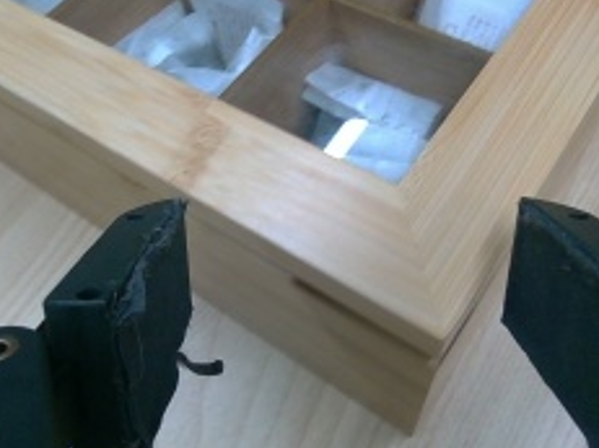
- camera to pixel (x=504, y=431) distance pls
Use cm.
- That's 17.0 centimetres.
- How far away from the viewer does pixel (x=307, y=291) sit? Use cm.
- Looks like 12.4 centimetres.
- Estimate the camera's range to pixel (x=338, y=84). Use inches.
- 6.9 inches or so.
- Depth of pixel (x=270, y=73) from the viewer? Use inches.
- 6.3 inches from the camera.
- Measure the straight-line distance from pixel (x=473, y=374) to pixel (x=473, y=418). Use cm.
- Just about 1.4 centimetres.
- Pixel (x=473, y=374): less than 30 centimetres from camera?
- yes
